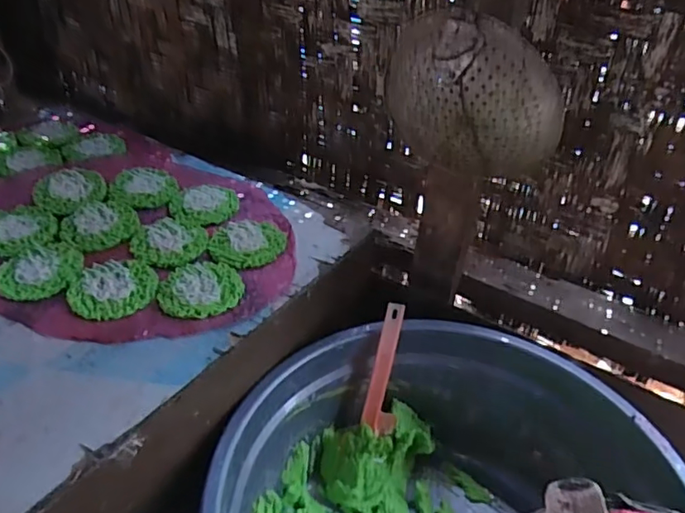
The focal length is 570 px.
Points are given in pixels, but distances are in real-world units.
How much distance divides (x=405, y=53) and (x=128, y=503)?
46.0 centimetres

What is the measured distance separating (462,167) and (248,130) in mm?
486

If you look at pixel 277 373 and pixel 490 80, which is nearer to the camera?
pixel 490 80

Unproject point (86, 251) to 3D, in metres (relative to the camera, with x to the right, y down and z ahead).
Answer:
(-0.263, -0.006, 0.581)

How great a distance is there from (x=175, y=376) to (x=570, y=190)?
20.92 inches

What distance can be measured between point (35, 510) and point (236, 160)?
0.724 m

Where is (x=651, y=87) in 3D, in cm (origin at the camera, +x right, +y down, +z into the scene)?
(33.6, -18.4, 61.5)

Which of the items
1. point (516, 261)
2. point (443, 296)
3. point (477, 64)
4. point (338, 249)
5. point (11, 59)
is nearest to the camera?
point (477, 64)

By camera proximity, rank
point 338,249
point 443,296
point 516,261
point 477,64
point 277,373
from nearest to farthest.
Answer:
point 477,64 < point 277,373 < point 338,249 < point 443,296 < point 516,261

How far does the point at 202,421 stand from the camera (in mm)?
489

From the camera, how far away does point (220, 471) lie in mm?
467

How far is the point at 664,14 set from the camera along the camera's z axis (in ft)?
1.881

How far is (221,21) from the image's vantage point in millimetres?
867

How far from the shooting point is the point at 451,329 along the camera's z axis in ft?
2.036

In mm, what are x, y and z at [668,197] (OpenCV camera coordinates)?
(382, -69, 662)

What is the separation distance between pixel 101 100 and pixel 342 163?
0.596 m

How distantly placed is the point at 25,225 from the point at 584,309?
648 millimetres

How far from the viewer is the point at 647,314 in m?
0.722

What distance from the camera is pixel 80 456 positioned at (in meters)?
0.401

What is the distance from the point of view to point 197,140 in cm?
102.6

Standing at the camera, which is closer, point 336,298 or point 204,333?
point 204,333

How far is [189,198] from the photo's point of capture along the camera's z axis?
2.184 feet

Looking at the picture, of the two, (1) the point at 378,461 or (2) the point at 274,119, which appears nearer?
(1) the point at 378,461
